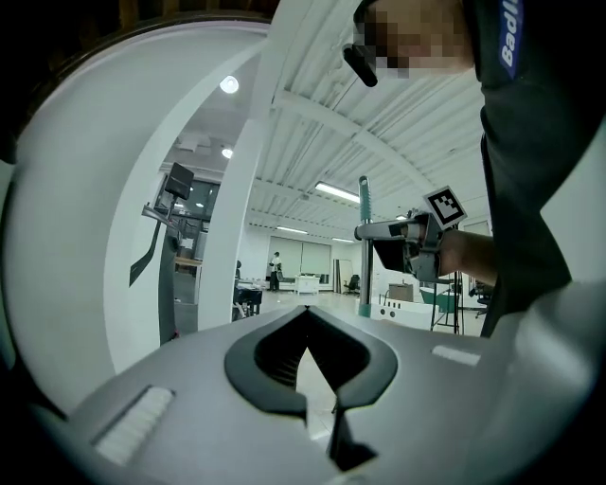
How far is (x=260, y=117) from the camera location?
125.5 centimetres

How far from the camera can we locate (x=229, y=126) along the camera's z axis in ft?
10.847

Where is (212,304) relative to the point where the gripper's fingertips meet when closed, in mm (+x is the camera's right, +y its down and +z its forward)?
(-674, 434, 763)

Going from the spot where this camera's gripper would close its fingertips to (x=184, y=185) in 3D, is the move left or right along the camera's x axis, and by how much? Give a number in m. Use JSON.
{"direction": "left", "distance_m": 1.281}

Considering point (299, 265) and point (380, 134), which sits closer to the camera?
point (380, 134)

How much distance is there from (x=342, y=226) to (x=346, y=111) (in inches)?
162.53

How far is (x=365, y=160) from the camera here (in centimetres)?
209.4

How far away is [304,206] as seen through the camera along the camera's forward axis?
396.6cm

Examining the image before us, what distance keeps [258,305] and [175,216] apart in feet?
21.295

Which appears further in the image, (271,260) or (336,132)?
(271,260)

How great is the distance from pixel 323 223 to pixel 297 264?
190.8 cm

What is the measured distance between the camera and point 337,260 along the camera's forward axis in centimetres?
580.4

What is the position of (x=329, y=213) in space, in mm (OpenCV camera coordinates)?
(742, -727, 4321)

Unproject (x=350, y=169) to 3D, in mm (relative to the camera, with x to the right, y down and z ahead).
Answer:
(819, -1217, 2350)

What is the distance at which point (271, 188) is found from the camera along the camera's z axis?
2988 mm

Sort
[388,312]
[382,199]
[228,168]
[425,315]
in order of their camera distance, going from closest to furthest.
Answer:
[228,168]
[425,315]
[388,312]
[382,199]

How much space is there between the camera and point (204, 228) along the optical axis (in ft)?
18.050

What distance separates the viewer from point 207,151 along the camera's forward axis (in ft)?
14.790

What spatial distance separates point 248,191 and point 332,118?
4.095 ft

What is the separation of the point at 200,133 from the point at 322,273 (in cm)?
714.5

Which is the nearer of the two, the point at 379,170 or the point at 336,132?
the point at 336,132

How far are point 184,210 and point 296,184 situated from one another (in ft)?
18.416

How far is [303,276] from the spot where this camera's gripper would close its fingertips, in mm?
5515

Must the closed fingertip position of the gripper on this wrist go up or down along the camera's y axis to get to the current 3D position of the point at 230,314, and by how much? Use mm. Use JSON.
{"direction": "down", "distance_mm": 517}

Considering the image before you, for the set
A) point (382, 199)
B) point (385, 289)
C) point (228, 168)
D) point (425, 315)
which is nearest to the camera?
point (228, 168)

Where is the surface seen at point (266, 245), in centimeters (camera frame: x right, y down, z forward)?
(-157.3, 35.4, 574.8)

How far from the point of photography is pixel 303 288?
5.437 metres
